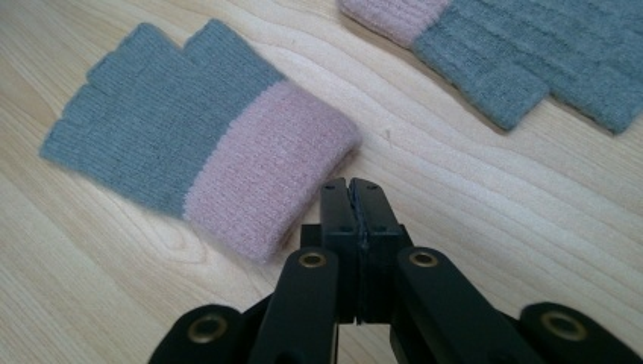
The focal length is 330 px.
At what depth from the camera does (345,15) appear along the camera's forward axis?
186 millimetres

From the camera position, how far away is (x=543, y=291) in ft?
0.462

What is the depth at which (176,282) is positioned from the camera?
15.8 cm

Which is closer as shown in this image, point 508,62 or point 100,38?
point 508,62

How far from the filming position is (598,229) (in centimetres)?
14.4

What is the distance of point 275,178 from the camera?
6.14 inches

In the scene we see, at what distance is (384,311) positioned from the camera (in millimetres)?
75

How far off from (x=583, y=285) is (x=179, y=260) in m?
0.182

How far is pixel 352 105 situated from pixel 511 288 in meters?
0.113

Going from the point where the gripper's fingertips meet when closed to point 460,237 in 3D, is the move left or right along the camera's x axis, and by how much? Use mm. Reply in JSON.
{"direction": "right", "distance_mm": 55}

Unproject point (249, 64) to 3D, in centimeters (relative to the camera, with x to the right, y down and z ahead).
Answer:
(-3.9, -6.4, 18.0)

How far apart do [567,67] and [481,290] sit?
0.115 meters

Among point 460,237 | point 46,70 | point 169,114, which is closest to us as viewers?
point 460,237

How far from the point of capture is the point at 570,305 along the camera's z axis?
0.139m

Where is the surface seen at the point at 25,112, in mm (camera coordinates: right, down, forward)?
(-174, -41, 193)

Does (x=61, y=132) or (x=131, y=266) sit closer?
(x=131, y=266)

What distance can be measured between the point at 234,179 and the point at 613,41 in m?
0.195

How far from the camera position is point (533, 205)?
0.491 feet

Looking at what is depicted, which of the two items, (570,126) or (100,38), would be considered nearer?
(570,126)

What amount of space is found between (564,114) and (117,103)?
23.3 centimetres

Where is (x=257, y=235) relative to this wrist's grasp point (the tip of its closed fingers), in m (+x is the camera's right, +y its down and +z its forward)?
(-0.038, 0.018, 0.040)

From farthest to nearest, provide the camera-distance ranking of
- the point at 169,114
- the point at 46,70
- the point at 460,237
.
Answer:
the point at 46,70 > the point at 169,114 > the point at 460,237

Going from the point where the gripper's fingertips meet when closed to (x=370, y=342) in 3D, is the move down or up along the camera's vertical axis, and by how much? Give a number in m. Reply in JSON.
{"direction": "down", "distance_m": 0.064}

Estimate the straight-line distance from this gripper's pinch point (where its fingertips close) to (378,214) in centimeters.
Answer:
3.1

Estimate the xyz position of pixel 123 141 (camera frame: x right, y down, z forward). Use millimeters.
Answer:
(-106, -21, 176)

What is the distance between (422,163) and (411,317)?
0.347ft

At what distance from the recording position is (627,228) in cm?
14.3
